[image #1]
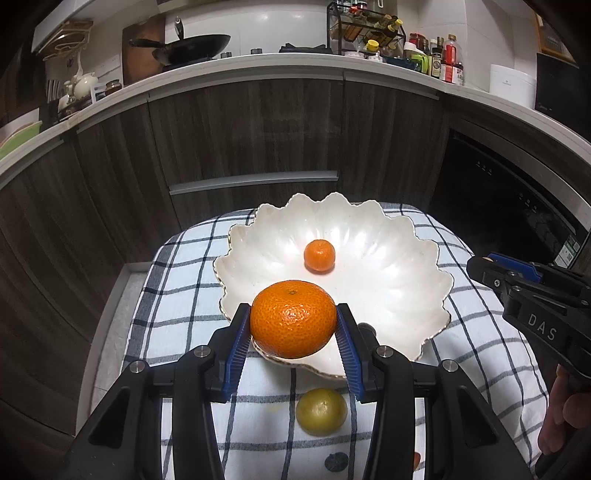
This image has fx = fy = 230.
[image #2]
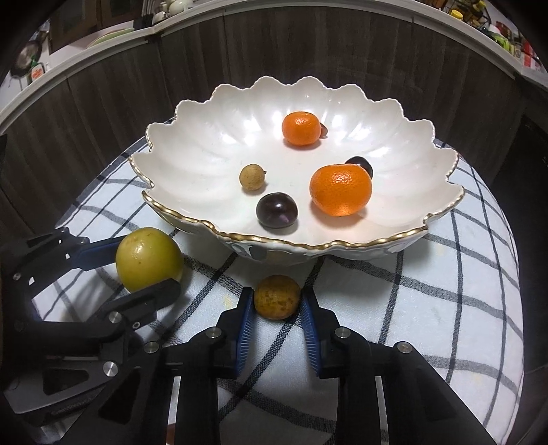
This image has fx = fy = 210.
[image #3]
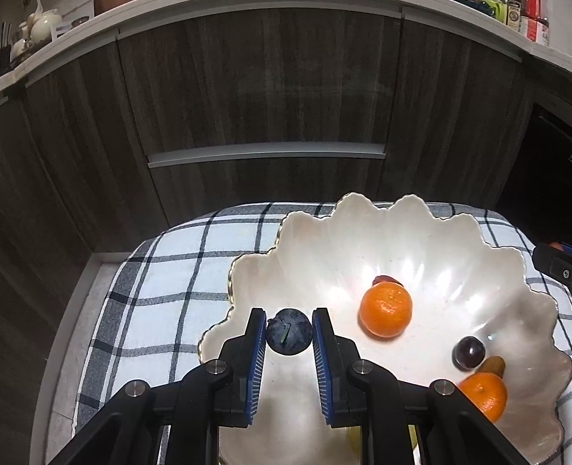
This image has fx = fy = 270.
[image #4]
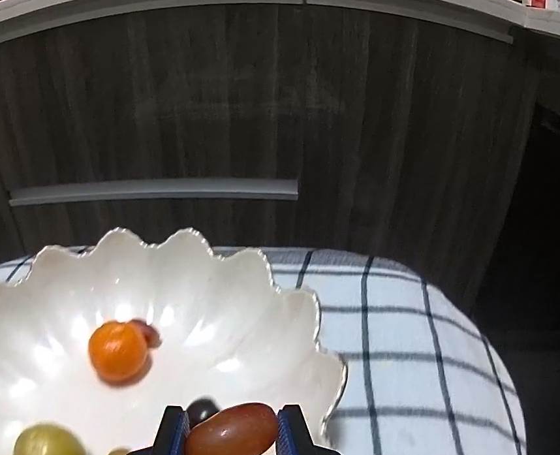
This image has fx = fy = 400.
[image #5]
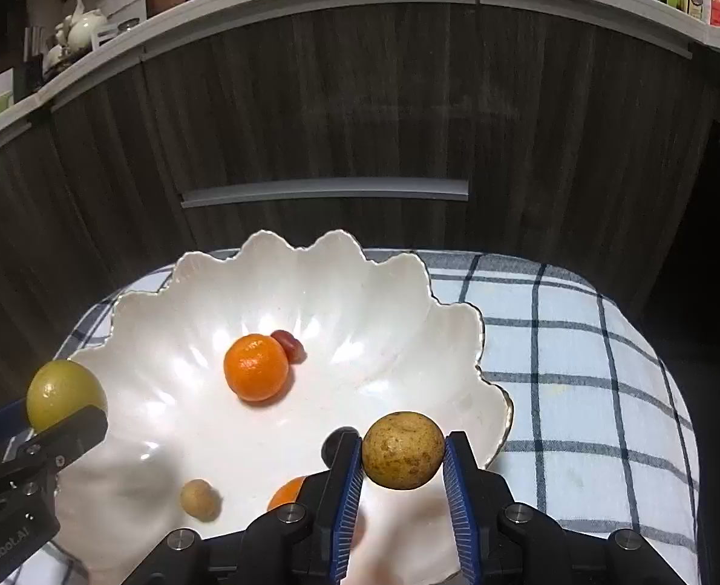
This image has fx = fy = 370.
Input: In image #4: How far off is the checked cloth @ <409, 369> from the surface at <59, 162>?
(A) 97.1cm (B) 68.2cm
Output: (B)
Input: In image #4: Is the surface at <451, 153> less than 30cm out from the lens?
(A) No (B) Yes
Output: (A)
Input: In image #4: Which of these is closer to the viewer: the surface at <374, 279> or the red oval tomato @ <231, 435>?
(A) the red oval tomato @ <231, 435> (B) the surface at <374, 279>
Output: (A)
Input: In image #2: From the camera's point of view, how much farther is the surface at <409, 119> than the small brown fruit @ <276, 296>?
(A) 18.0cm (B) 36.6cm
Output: (B)
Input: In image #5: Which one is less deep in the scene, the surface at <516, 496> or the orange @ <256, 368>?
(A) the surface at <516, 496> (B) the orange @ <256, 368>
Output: (A)
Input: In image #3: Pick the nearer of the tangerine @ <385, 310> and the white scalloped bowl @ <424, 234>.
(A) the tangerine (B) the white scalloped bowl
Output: (A)
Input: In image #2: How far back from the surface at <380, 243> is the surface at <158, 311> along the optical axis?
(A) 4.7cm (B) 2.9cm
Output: (A)
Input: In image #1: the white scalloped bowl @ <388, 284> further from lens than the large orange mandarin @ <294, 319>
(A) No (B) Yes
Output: (B)
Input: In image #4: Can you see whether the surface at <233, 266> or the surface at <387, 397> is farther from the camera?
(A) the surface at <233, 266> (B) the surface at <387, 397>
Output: (A)
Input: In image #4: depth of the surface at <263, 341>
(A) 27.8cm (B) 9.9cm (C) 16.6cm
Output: (A)
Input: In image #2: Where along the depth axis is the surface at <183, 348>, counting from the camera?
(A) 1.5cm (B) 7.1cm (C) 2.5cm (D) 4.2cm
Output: (B)
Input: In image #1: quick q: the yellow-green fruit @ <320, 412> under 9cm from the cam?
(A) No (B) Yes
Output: (A)
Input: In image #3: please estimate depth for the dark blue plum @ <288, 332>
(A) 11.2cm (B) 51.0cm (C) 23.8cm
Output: (A)
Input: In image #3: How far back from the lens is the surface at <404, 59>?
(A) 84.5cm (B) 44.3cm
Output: (B)
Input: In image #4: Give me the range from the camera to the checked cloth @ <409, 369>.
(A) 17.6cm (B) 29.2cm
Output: (B)
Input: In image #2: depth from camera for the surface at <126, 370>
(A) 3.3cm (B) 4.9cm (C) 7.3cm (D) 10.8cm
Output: (B)
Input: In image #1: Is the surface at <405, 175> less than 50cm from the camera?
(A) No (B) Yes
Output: (A)
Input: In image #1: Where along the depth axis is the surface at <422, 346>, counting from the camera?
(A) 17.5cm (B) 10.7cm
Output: (A)
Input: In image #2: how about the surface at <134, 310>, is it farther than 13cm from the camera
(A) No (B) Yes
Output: (A)
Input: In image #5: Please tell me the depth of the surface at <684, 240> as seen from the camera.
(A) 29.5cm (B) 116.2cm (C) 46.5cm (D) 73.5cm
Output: (C)
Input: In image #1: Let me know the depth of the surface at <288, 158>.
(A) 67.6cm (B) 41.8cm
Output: (A)
